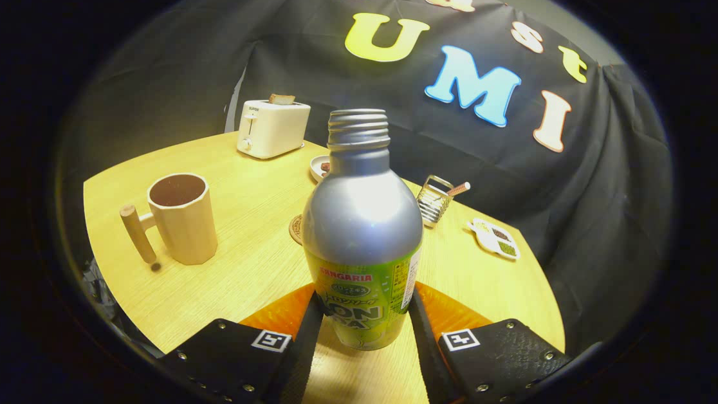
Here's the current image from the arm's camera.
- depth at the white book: Not visible
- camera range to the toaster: 46.8 centimeters
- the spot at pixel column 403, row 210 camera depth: 8.7 centimeters
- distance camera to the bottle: 8.0 centimeters
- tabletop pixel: column 251, row 283
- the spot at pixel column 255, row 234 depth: 28.5 centimeters
